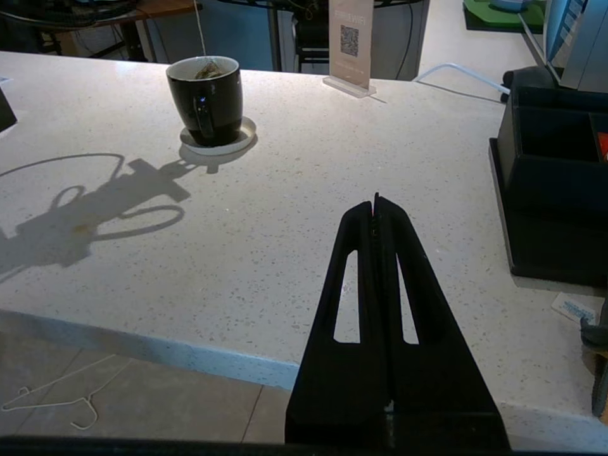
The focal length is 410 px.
Suppose a half-photo thumbnail must include the tea bag at (x=206, y=70). Which half, left or right, should it show?
left
Sorting detections by x descending, would the tea bag at (x=206, y=70) come after or before an object sitting exactly at the image centre?
after
